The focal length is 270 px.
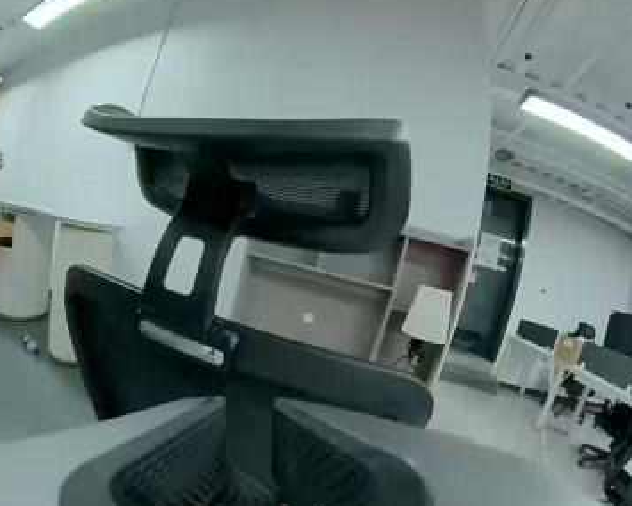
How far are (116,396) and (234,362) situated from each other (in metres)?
0.278

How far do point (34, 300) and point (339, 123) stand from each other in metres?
2.043

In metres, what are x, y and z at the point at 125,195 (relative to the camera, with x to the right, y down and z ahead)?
(-1.106, -0.368, 1.320)

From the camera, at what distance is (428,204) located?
115.6 cm

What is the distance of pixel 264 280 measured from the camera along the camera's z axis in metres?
1.189

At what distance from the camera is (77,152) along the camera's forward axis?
55.31 inches

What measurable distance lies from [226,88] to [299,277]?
108.7 cm

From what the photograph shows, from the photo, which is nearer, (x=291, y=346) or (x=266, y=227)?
(x=291, y=346)

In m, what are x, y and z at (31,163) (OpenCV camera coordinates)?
(-2.430, -0.877, 1.485)

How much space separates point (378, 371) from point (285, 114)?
129.2cm

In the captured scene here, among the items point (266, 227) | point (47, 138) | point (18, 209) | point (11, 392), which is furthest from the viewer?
point (47, 138)

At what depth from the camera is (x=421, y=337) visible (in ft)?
2.966

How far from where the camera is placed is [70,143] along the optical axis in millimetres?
1422

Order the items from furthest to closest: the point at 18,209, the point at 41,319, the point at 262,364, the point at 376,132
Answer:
the point at 41,319
the point at 18,209
the point at 262,364
the point at 376,132

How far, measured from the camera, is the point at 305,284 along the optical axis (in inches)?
46.27

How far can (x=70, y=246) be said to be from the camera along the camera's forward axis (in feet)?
3.013

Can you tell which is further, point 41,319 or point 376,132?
point 41,319

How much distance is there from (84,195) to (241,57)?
52.85 inches

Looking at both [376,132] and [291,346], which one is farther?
[291,346]

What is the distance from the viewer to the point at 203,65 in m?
1.320

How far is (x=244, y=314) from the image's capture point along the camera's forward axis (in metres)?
1.181

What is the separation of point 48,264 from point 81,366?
1603mm

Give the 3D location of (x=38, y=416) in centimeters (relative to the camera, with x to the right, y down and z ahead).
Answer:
(-98.8, 61.3, 54.9)
